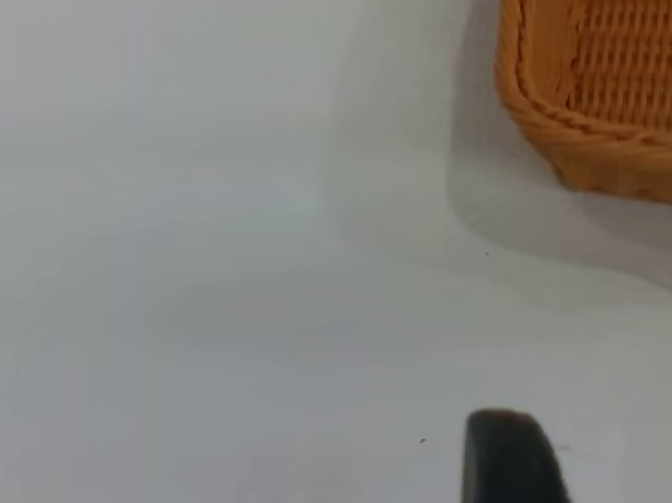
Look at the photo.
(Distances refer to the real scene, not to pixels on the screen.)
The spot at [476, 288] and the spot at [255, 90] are 15.0 centimeters apart.
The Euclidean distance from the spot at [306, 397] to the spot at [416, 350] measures 5.4 centimeters.
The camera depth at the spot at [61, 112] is 55.0 centimeters.
